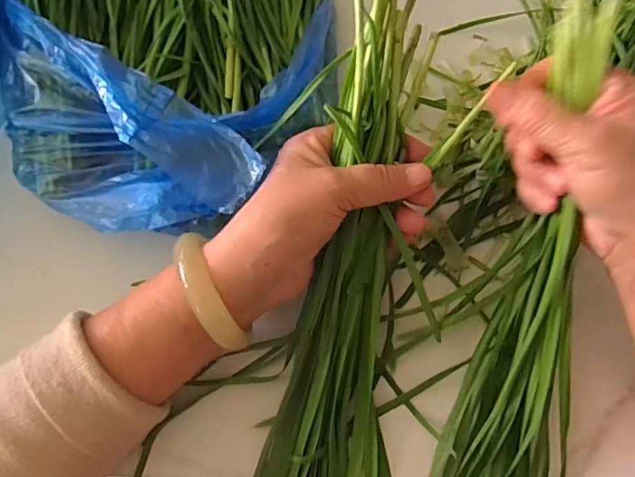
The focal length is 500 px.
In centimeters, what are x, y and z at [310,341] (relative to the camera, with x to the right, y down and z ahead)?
(-0.4, 6.2, 29.5)

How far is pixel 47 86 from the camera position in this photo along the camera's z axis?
322mm

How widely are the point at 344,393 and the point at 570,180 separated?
0.174m

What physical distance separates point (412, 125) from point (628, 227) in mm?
171

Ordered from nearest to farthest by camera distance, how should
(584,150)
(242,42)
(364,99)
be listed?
(584,150), (364,99), (242,42)

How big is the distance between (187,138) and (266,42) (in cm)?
11.4

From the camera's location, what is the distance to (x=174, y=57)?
0.344 m

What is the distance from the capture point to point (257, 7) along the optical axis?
0.374 m

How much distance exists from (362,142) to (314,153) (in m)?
0.028

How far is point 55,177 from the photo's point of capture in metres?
0.320

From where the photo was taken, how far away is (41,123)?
1.047ft

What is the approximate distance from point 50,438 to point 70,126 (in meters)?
0.178

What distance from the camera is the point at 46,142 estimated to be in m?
0.323

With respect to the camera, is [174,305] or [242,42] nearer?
[174,305]

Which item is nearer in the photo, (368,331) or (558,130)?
(558,130)

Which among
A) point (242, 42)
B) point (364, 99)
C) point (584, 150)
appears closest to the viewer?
point (584, 150)

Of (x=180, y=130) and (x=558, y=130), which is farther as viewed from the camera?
(x=180, y=130)

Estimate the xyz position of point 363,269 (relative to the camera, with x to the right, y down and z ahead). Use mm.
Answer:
(28, 20, 297)

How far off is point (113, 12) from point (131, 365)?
9.23 inches

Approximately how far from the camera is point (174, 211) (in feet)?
1.031

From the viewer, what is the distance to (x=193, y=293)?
0.864ft

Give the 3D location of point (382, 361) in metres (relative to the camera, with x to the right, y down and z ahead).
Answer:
(0.042, 0.080, 0.318)

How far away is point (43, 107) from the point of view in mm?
318
